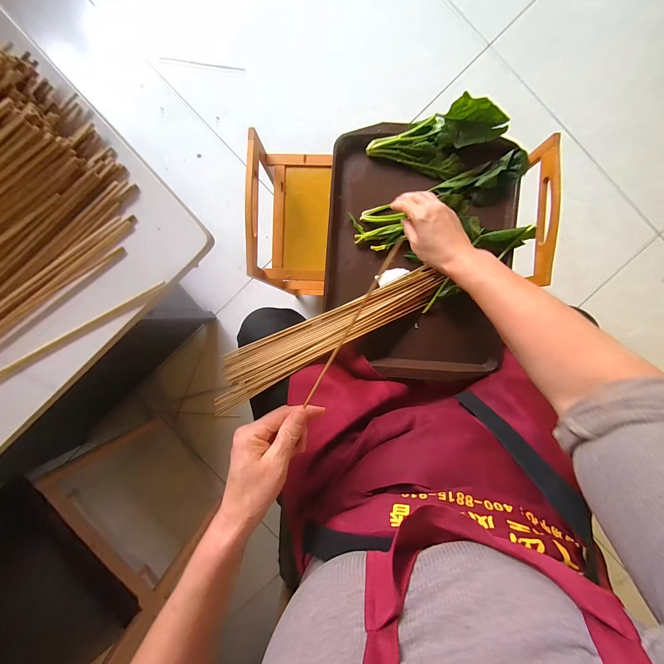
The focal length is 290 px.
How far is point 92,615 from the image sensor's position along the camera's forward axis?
2.379 ft

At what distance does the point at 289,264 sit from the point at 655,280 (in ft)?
3.88

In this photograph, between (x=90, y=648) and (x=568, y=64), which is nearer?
(x=90, y=648)

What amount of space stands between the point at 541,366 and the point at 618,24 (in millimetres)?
1311

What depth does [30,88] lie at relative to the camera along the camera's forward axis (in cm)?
20.3

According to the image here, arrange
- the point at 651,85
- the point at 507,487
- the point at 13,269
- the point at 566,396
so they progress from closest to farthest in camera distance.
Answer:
the point at 13,269, the point at 566,396, the point at 507,487, the point at 651,85

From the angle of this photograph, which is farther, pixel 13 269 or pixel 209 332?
pixel 209 332

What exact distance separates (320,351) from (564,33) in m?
1.27

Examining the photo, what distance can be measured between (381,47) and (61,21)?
1.13 meters

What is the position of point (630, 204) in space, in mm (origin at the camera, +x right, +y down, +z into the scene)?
(922, -395, 898)

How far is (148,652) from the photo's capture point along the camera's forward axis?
0.827 ft

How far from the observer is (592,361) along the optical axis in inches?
10.33

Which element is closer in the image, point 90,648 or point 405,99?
point 90,648

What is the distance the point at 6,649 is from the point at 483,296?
1.25 metres

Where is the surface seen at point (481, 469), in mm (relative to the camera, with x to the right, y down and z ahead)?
(178, 165, 348)

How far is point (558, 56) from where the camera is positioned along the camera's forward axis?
91.3 cm

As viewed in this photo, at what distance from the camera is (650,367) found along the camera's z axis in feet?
0.81

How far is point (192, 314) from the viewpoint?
88.3 centimetres

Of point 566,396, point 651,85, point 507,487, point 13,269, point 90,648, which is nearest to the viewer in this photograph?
point 13,269

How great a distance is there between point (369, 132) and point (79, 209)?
45.5 cm

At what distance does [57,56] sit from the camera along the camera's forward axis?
3.314ft

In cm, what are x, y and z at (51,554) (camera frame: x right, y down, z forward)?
(-68.9, 54.6, 71.2)

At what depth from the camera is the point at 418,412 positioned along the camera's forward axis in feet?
1.43
